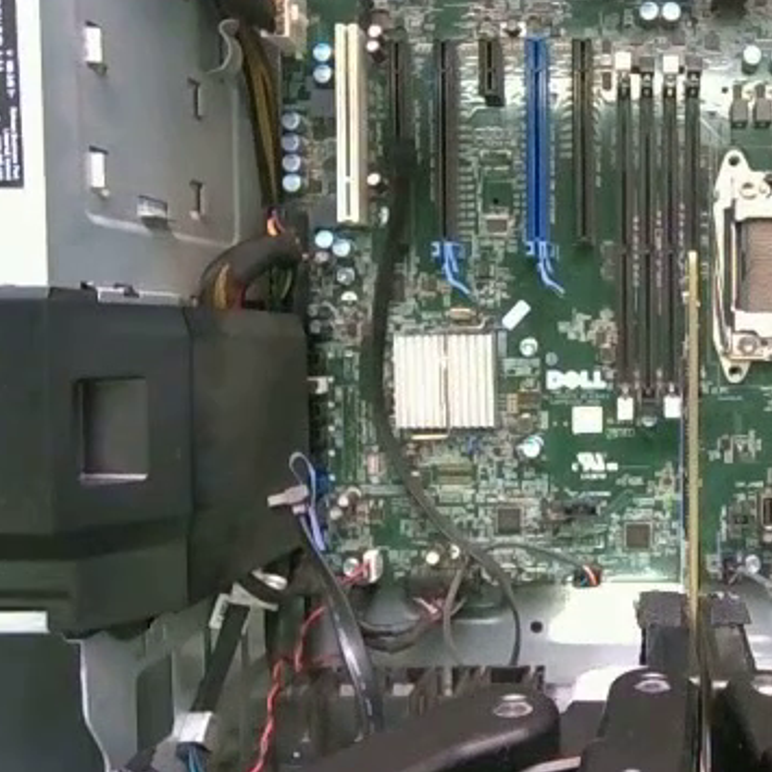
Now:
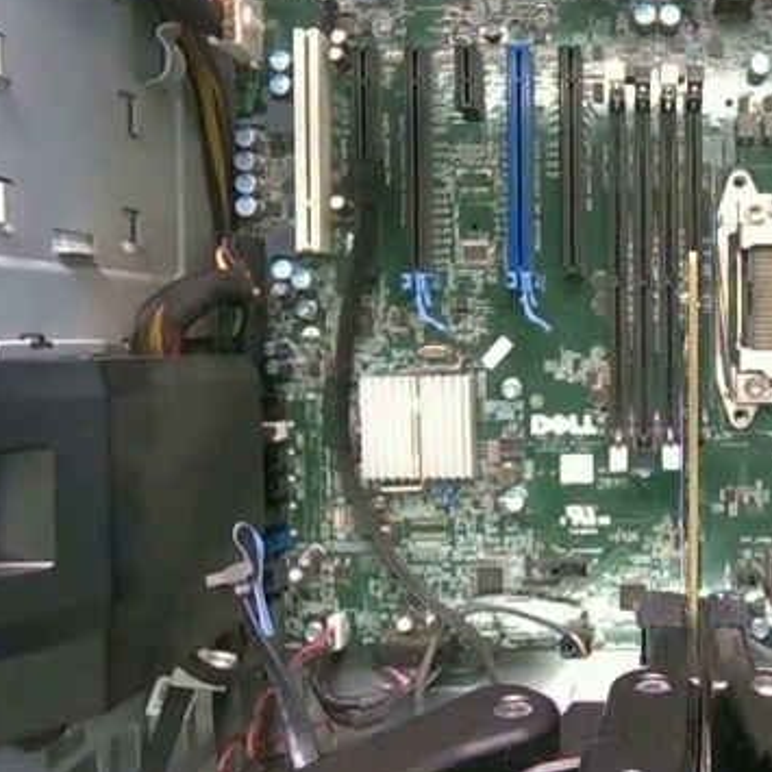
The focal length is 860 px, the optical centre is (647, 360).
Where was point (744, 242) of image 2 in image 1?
[738, 215]
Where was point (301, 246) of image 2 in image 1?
[341, 218]
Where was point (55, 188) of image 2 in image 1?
[140, 160]
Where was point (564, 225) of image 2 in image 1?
[576, 199]
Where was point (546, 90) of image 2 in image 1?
[560, 78]
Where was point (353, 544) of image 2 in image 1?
[386, 488]
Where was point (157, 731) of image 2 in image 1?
[219, 642]
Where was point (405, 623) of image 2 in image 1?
[433, 557]
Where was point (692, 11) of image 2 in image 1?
[691, 8]
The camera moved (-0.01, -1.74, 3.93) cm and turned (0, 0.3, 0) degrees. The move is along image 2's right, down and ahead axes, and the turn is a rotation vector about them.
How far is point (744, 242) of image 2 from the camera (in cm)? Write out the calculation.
Match in image 1: (738, 215)
Lens distortion: small
With the camera's turn undone = (738, 215) rotated by (0, -0.3, 0) degrees = (733, 215)
Disparity in y = 215 - 242 = -27 px
Pixels from centre = 215 - 360 = -145 px
Depth = (focal length * move down - pixels from centre * move ahead) / disparity = (860 * (-1.74) - (-145) * 3.93) / (-27) = (-1496.4 - (-569.85)) / (-27) = -926.55 / (-27) = 34.3 cm
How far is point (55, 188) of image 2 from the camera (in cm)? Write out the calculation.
Match in image 1: (140, 160)
Lens distortion: too large to triangulate
Estimated depth ~ 25.0 cm
